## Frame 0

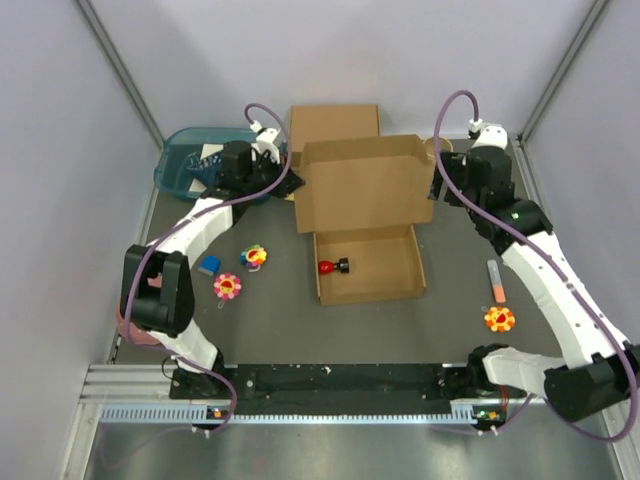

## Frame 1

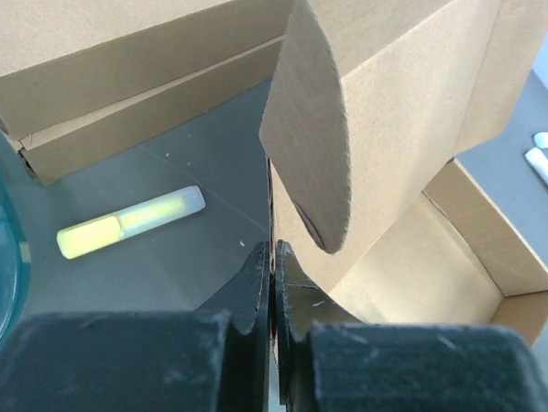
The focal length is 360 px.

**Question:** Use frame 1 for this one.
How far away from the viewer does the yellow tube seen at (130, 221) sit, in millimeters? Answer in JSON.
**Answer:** {"answer_mm": 289}

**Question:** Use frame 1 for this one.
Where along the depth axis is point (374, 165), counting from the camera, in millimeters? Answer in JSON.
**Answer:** {"answer_mm": 226}

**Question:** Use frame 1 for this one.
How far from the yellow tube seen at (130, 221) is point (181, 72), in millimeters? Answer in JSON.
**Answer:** {"answer_mm": 126}

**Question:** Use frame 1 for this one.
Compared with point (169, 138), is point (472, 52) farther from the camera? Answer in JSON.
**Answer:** {"answer": false}

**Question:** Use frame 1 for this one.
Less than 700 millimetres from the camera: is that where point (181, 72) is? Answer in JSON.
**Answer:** {"answer": true}

